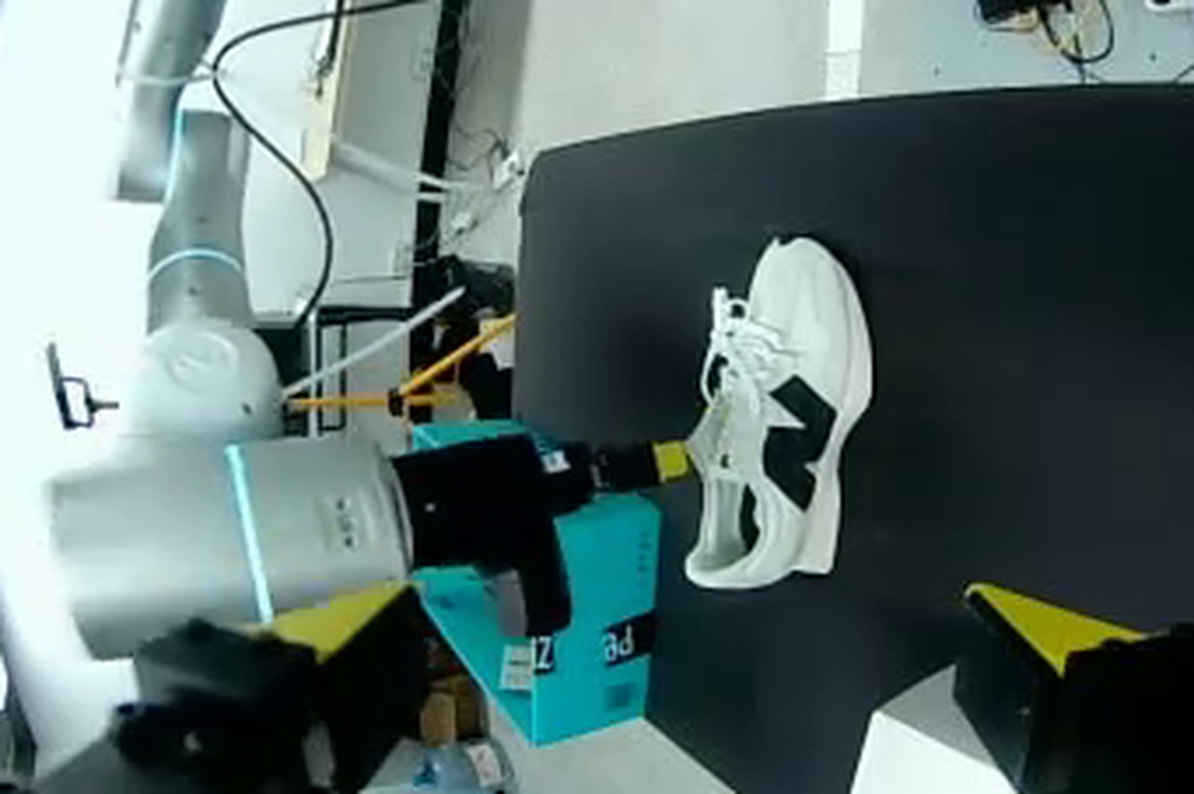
The estimated depth of the sneaker from the camera is 548 mm.
Along its longest axis, the sneaker measures 283 mm.
